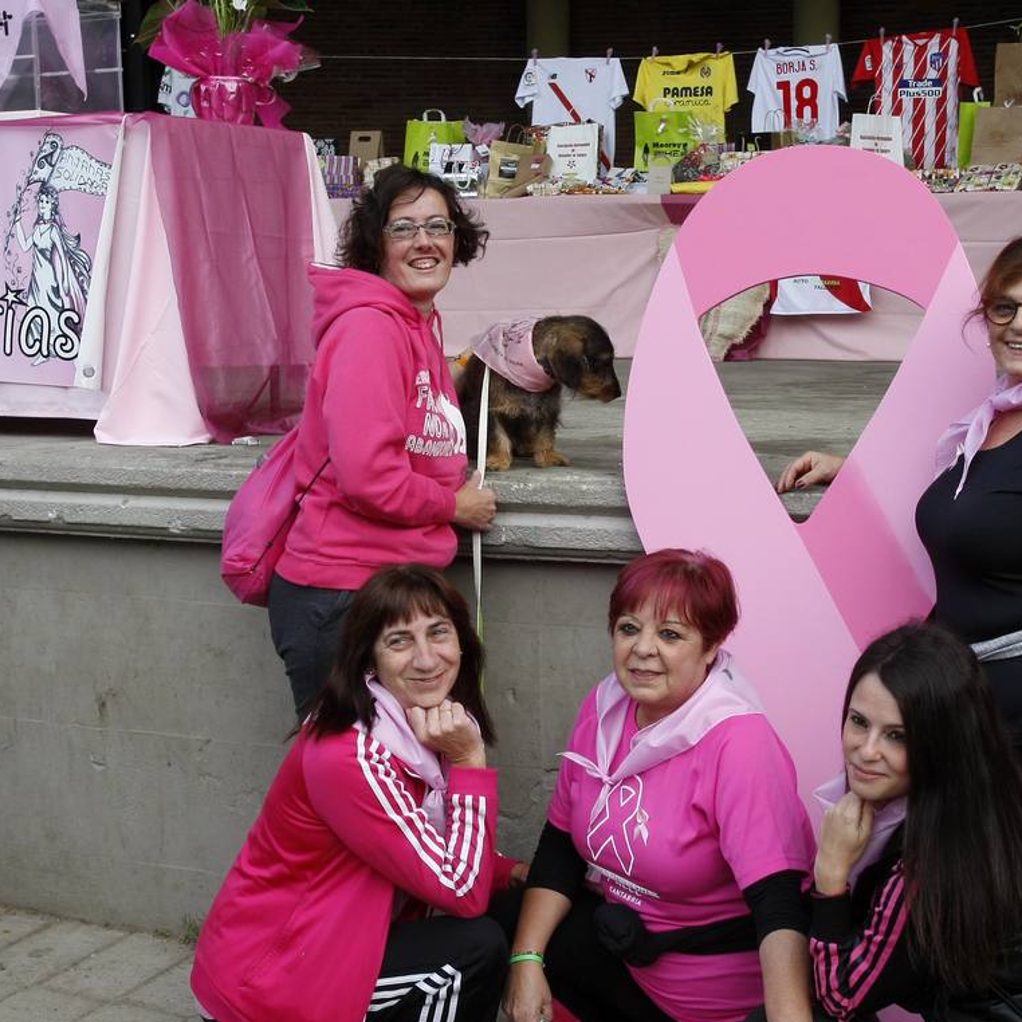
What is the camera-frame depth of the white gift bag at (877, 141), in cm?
880.5
